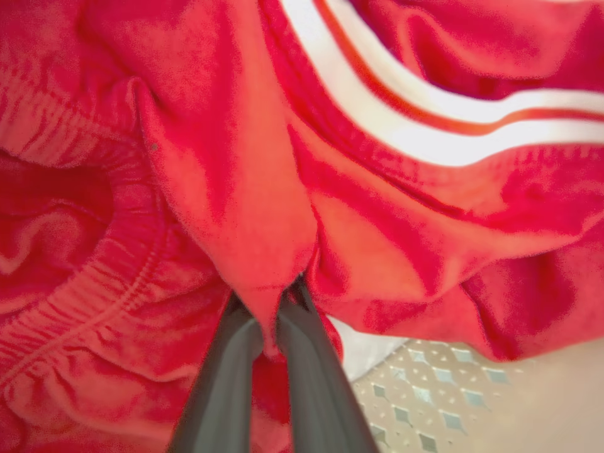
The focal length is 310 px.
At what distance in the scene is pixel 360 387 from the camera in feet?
0.475

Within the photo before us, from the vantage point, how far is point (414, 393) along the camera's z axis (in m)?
0.131

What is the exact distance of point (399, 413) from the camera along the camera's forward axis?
0.128 m

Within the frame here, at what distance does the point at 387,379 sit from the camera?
0.142 m

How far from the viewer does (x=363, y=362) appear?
0.475 ft

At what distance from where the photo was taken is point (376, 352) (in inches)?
5.76
